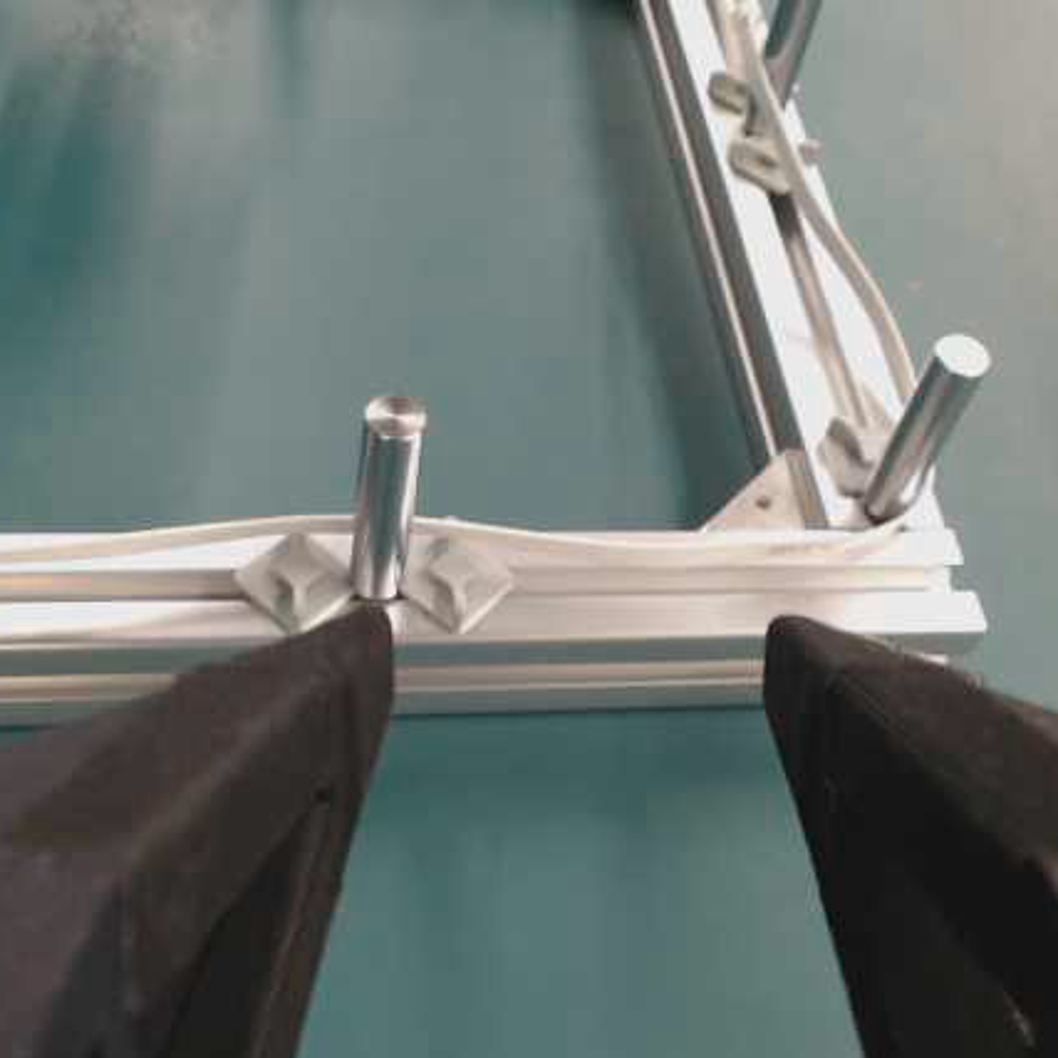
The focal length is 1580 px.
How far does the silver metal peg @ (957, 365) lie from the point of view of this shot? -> 33.2 centimeters.
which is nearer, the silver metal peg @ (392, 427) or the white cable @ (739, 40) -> The silver metal peg sits closer.
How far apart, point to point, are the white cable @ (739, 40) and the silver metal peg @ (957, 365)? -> About 20.6 centimeters.
